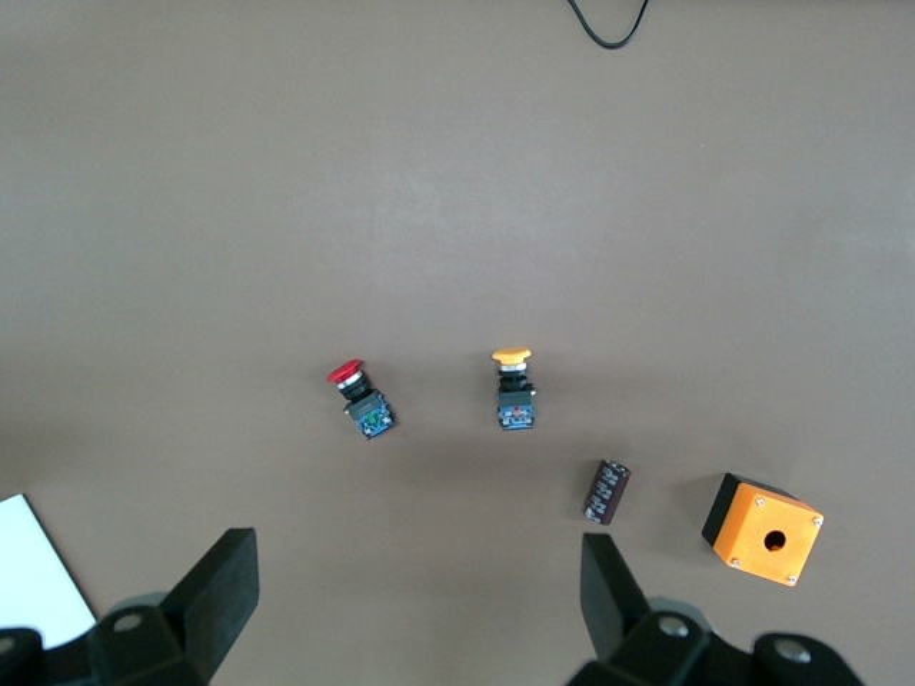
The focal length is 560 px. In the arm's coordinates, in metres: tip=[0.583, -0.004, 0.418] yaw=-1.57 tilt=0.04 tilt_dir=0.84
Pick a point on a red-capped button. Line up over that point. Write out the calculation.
Red-capped button: pixel (350, 368)
Going straight down, the gripper lands at: (460, 367)
Gap right in the picture ~ -0.110 m
Gap up in the picture ~ 0.004 m
Picture right, in the arm's axes = (cos(yaw), sin(yaw)) = (cos(-1.57), sin(-1.57)) = (0.001, -1.000)
Picture up, in the arm's axes = (-sin(yaw), cos(yaw)) = (1.000, 0.001)
Move = gap right * picture right + gap up * picture up = -0.110 * (0.001, -1.000) + 0.004 * (1.000, 0.001) = (0.004, 0.110) m
New position = tip + move = (0.583, -0.004) + (0.004, 0.110) = (0.587, 0.106) m
Distance to move = sqrt(0.004**2 + 0.110**2) = 0.110 m
Lined up to begin with (within 0.02 m)? 0.110 >= 0.02, so no
